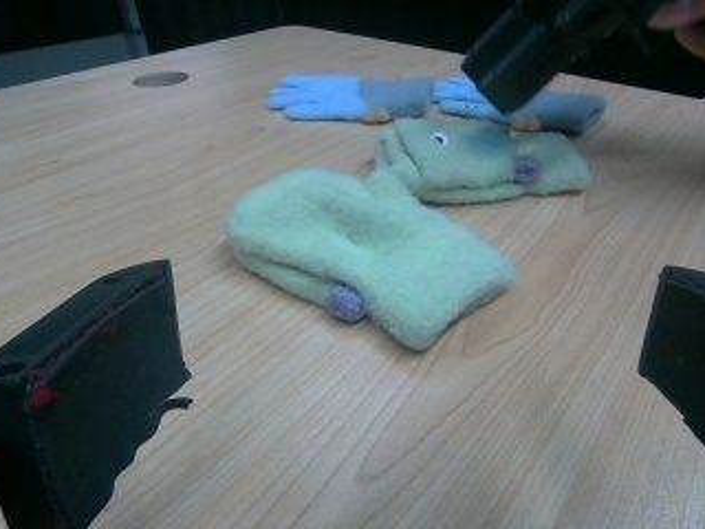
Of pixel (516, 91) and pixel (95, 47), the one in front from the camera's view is pixel (516, 91).
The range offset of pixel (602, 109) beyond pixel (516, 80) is 4in.
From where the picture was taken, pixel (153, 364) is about 3in away.
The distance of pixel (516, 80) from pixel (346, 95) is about 7in.
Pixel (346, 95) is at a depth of 15in.
